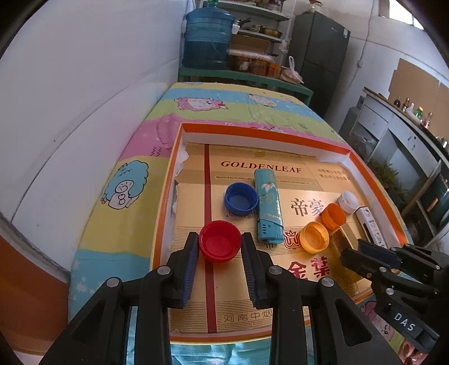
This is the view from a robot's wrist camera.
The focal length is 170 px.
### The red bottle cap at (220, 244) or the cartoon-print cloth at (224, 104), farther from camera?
That would be the cartoon-print cloth.

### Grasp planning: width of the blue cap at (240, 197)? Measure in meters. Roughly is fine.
Maybe 0.03 meters.

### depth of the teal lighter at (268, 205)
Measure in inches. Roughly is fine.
It's roughly 6 inches from the lens.

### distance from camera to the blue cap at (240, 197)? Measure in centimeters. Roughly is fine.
It's 16 centimeters away.

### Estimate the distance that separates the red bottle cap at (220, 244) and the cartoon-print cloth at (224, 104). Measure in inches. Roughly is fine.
~14 inches

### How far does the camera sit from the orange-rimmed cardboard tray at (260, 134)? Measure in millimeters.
It's 234 millimeters away.

